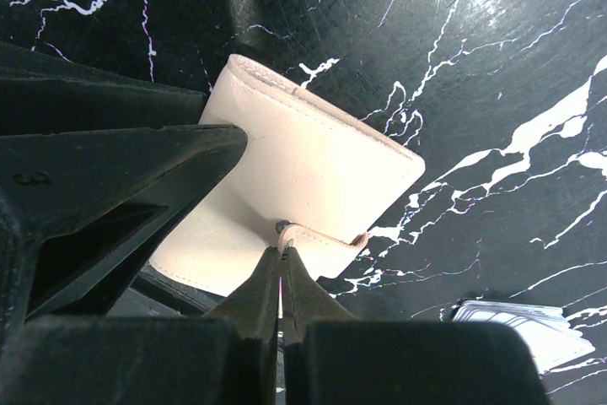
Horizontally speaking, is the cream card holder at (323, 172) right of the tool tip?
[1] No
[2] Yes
[2] Yes
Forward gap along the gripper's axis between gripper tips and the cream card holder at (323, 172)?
0.014 m
